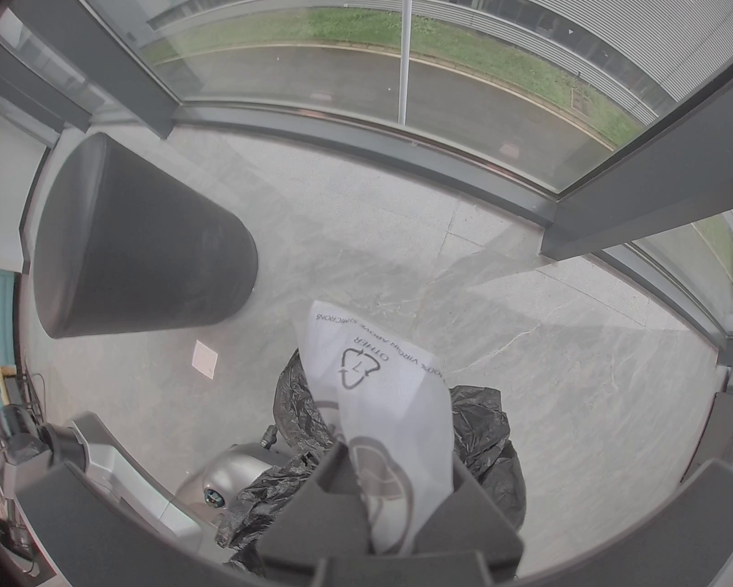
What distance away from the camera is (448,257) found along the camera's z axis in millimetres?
565

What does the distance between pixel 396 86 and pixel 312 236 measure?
0.41m

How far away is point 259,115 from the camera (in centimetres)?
58.8

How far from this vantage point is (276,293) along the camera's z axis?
60.0 cm

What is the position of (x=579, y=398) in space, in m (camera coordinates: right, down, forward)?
(0.628, 0.329, 0.505)

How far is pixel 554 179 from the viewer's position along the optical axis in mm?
427

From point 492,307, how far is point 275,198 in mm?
662

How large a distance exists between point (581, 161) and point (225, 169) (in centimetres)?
97.3

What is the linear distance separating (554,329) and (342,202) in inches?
26.79

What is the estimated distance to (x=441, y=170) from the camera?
527 millimetres

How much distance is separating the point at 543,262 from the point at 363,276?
49.9 centimetres

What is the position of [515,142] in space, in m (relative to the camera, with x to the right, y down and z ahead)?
(0.328, -0.334, 0.399)

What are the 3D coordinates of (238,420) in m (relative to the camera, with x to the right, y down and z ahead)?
(-0.375, 0.370, 0.599)

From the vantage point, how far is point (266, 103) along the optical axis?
58.2 cm

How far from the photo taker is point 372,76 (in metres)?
0.39

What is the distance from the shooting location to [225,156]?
64.1cm

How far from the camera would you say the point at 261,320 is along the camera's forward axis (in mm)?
601

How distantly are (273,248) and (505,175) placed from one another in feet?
2.14
